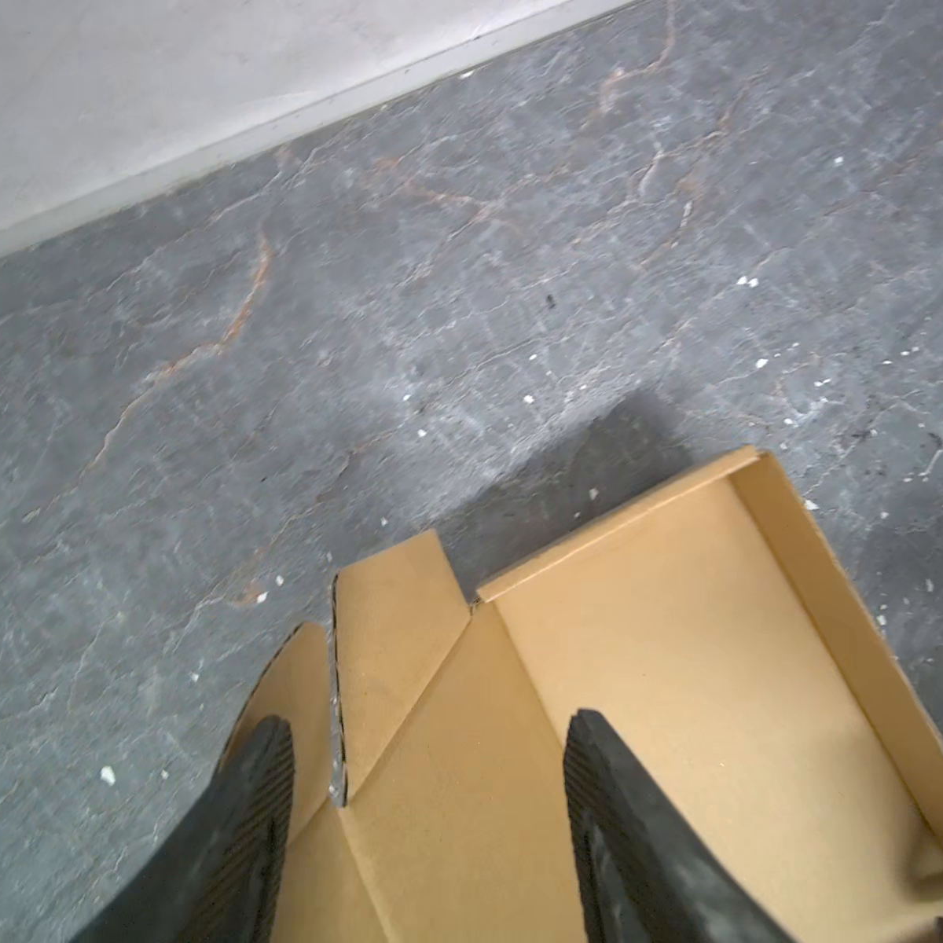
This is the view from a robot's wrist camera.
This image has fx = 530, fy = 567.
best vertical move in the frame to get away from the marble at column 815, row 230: down
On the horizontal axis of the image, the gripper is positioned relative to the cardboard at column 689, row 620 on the left.
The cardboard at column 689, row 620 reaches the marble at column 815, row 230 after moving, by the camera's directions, 4.4 inches to the right, 9.1 inches up and 2.0 inches forward.
